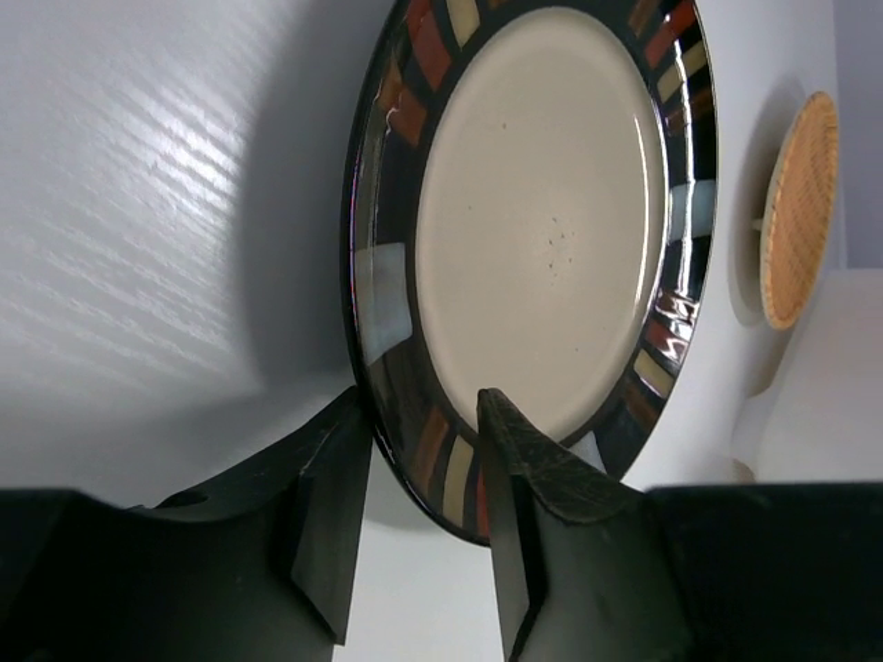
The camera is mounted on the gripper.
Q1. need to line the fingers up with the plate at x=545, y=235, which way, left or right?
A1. Right

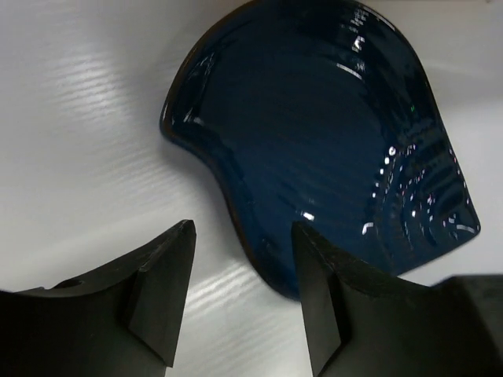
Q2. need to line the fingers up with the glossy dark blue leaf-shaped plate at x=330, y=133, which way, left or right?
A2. Right

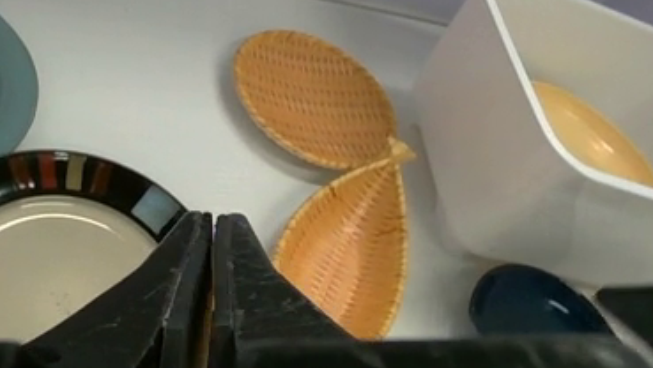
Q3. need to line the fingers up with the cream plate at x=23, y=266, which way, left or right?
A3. Left

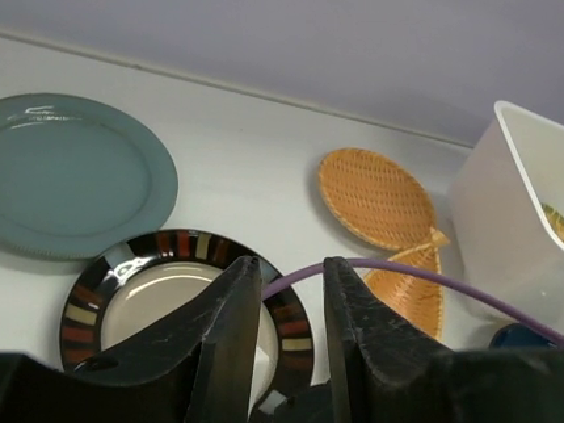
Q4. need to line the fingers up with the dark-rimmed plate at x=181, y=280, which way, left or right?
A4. Left

